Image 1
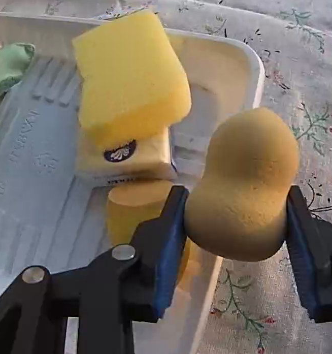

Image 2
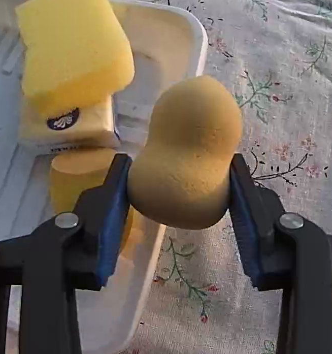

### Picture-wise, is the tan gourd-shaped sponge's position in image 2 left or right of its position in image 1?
left

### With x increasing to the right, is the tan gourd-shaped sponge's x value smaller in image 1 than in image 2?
no

